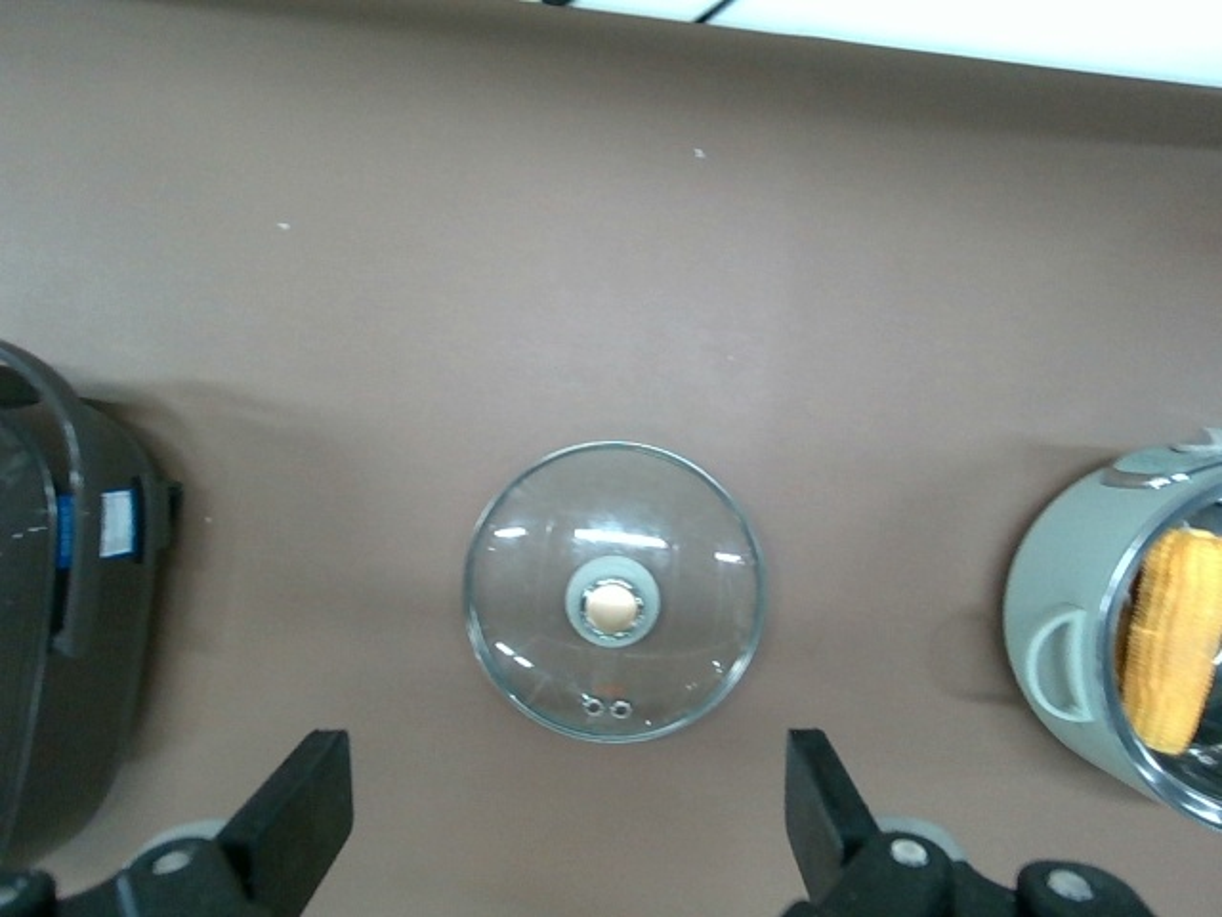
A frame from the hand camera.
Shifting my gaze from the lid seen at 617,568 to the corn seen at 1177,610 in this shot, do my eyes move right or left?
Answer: right
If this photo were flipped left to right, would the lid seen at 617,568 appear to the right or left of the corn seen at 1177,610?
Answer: right
